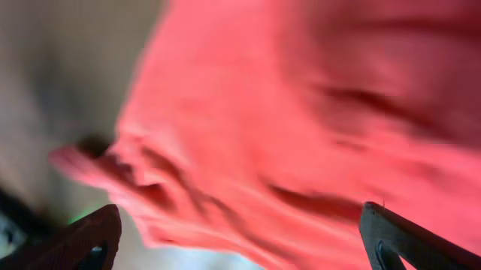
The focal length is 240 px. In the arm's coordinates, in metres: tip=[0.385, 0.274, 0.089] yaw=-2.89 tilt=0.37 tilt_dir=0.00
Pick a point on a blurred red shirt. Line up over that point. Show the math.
Blurred red shirt: pixel (301, 112)
Where the gripper would land: (285, 140)
Gap right in the image ≈ 0.010 m
Gap up in the image ≈ 0.023 m
Image right, in the arm's axes = (cos(yaw), sin(yaw)) = (cos(-2.89), sin(-2.89)) = (-0.969, -0.249)
Image up, in the arm's axes = (-sin(yaw), cos(yaw)) = (0.249, -0.969)
Move = gap right · image right + gap up · image up = 0.010 · (-0.969, -0.249) + 0.023 · (0.249, -0.969) = (-0.004, -0.025) m
Goal = tip + move = (0.385, 0.274) + (-0.004, -0.025) = (0.381, 0.249) m
Distance to move = √((-0.004)² + (-0.025)²) = 0.025 m
Lined up to begin with (within 0.02 m)? 0.025 ≥ 0.02, so no
